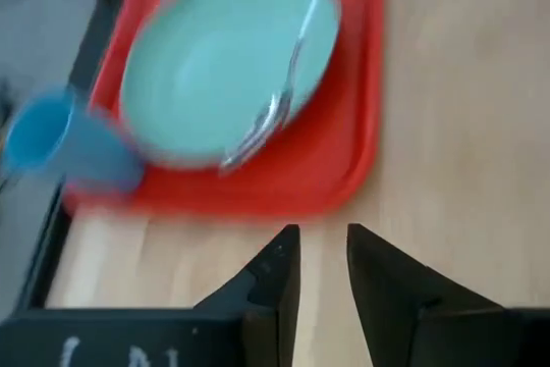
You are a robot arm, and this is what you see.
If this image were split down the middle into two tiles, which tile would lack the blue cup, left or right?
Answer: right
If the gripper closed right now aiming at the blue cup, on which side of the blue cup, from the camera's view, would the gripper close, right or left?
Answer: right
